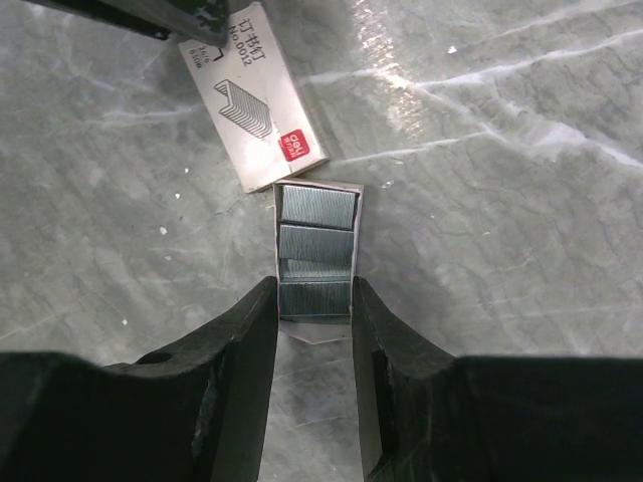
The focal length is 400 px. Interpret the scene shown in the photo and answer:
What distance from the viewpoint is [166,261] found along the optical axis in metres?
0.159

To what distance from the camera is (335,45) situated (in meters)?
0.138

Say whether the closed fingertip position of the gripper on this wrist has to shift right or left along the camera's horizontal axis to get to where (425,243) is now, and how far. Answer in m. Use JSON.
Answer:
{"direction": "right", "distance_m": 0.041}

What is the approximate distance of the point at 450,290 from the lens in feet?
0.488

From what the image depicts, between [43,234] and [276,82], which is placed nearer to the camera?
[276,82]

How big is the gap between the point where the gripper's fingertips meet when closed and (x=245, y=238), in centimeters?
3.3

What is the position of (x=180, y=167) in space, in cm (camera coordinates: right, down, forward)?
(-5.7, -2.8, 15.2)

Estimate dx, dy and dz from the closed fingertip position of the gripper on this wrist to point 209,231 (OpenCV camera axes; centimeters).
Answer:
(-4.2, -2.1, 0.6)

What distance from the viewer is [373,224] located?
0.148 meters

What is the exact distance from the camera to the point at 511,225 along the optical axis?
14.2 centimetres

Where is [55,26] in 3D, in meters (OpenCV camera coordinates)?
(-0.103, -0.080, 0.148)

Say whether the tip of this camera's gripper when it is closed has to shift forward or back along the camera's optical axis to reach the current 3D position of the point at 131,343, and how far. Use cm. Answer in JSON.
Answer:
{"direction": "forward", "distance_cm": 1.9}

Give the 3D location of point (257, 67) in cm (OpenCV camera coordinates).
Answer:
(-2.3, -5.5, 12.7)

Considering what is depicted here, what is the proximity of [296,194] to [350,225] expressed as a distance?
2.1cm

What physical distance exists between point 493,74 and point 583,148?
0.131ft

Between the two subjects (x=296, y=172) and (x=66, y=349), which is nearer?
(x=296, y=172)

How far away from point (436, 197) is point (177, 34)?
0.367 feet

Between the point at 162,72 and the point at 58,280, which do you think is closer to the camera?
the point at 162,72

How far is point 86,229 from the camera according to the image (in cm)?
16.1

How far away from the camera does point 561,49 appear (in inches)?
5.15

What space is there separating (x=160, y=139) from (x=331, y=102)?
67 millimetres

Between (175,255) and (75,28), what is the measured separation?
93mm

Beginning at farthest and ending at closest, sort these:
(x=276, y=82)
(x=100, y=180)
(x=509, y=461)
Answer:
(x=100, y=180)
(x=276, y=82)
(x=509, y=461)

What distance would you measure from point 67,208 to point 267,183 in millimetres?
91

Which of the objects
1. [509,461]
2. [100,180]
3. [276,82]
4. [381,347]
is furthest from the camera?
[100,180]

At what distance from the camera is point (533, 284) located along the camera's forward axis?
145mm

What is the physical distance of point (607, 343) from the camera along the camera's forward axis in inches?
5.74
